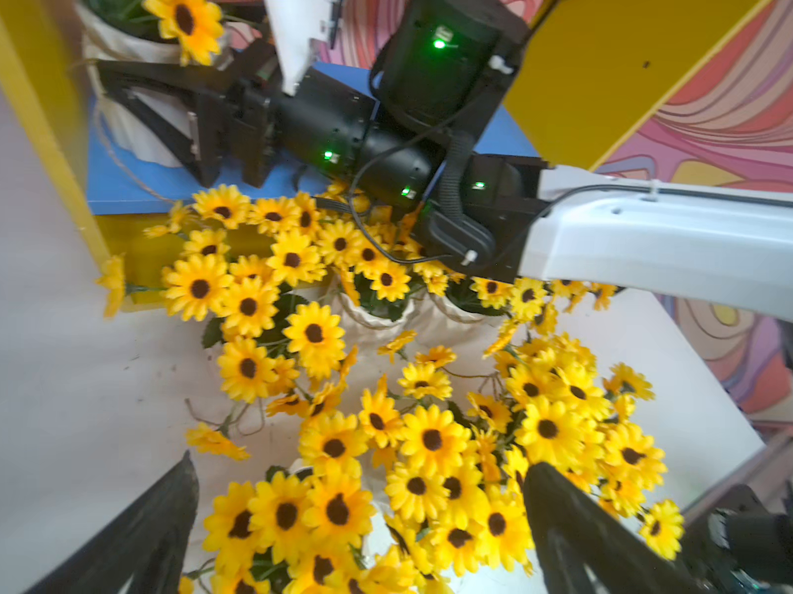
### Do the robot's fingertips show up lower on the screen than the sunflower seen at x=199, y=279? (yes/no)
Yes.

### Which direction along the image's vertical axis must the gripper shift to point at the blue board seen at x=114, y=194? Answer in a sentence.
Judging by the wrist camera, the tool tip reaches alignment with the blue board by moving up.

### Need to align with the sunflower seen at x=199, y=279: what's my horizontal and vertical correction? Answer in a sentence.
In the plane perpendicular to the gripper's axis, the tool must move to align with the sunflower seen at x=199, y=279 by 9.4 cm to the left and 0.6 cm up.

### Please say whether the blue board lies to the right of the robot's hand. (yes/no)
No.

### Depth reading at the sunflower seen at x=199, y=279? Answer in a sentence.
From the lens, the sunflower seen at x=199, y=279 is about 19.6 cm away.

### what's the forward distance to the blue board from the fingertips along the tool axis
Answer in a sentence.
Depth-wise, along the approach, the blue board lies in front of the fingers by 16.5 cm.

